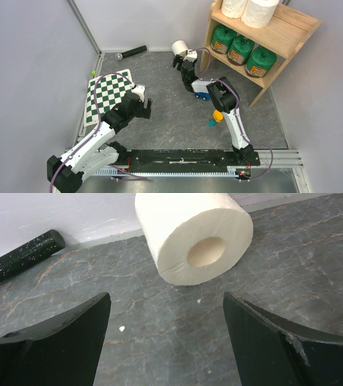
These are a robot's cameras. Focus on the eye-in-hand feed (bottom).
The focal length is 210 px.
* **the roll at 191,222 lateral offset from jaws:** Right: 2.0 centimeters.
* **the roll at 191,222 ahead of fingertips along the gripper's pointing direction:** 5.7 centimeters.
